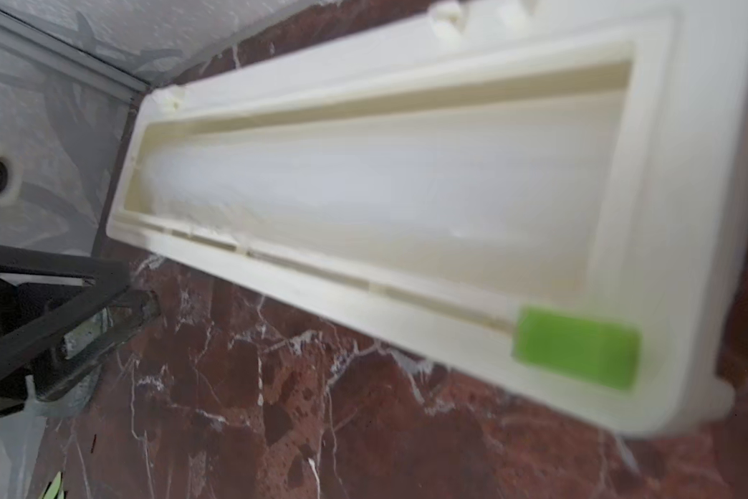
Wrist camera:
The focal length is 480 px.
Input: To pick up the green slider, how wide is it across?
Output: About 1.0 cm.
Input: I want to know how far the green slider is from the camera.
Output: About 8.5 cm.
